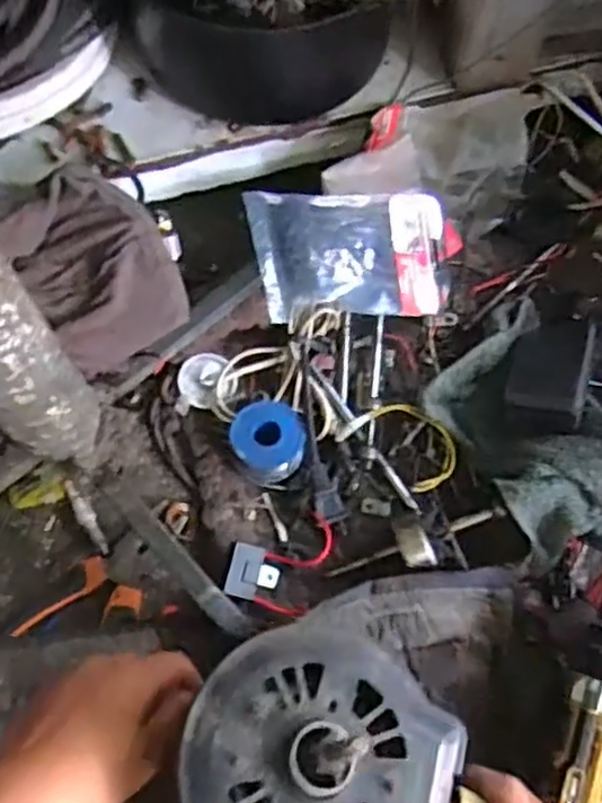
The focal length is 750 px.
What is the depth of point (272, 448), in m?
0.545
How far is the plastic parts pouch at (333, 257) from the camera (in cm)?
59.6
